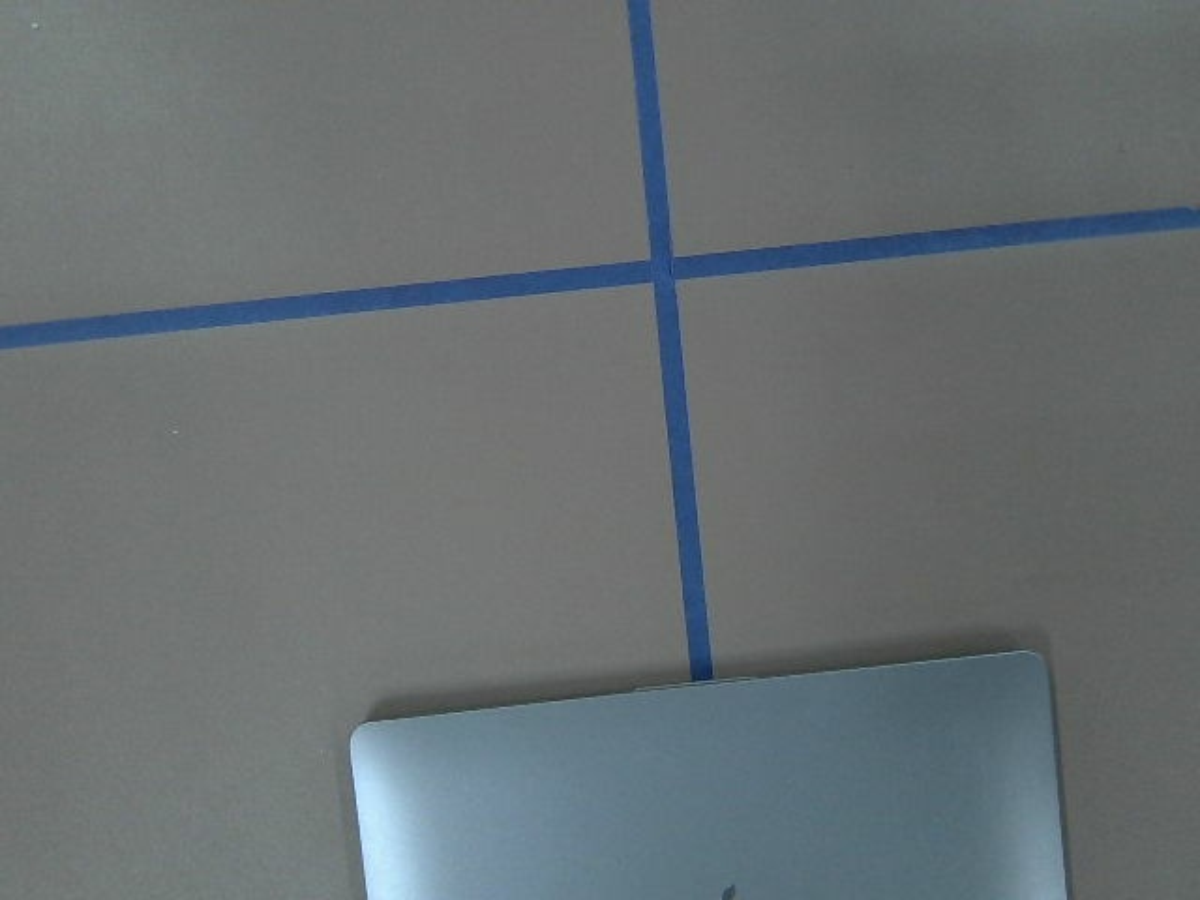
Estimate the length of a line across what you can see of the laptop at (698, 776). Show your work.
True span ≈ 30.8 cm
Edge pixels: (355, 776), (1056, 776)
Apparent span = 1056 - 355 = 701 px
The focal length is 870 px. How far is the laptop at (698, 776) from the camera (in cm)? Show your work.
Depth = focal length × true span / apparent span = 870 × 30.8 / 701 = 38.2 cm
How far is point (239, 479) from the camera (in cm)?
38.9
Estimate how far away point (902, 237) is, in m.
0.384
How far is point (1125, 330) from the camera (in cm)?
38.5
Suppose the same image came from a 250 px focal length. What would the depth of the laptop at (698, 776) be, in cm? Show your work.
Depth = focal length × true span / apparent span = 250 × 30.8 / 701 = 11.0 cm
